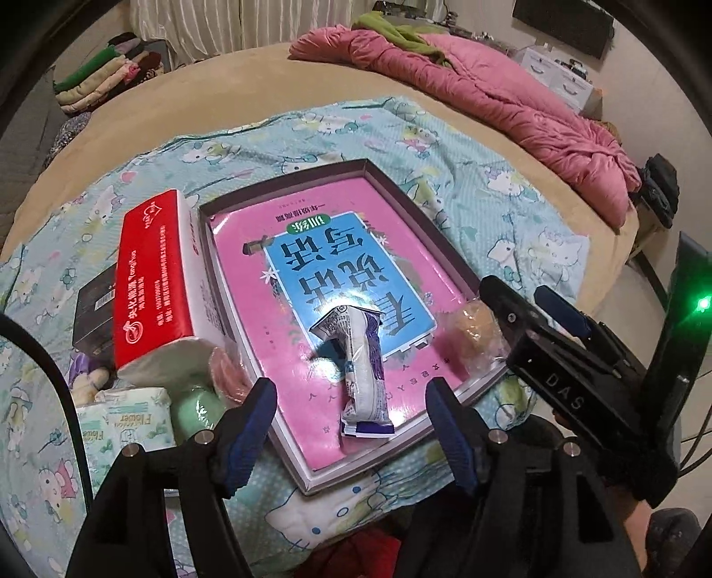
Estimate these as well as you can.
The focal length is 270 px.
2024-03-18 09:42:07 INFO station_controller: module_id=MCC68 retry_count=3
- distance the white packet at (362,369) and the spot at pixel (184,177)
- 40.1 cm.
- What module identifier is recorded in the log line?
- The recorded module identifier is MCC68.
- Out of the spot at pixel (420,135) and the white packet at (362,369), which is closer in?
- The white packet at (362,369).
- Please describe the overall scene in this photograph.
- A round table covered with a pale blue cartoon-patterned cloth holds a shallow box containing a pink book with Chinese characters, on which a white and purple packet rests. A red and white box, a dark box and several small items stand to the left, while a pink padded garment or quilt lies at the far side of the table. Black gripper parts, one of them marked "DAS", appear in the foreground.
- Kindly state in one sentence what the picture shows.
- The picture shows black gripper jaws in front of a cloth-covered table bearing a pink Chinese book in a shallow box, a wrapped packet and various other items.
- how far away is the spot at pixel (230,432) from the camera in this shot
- 7.9 cm.
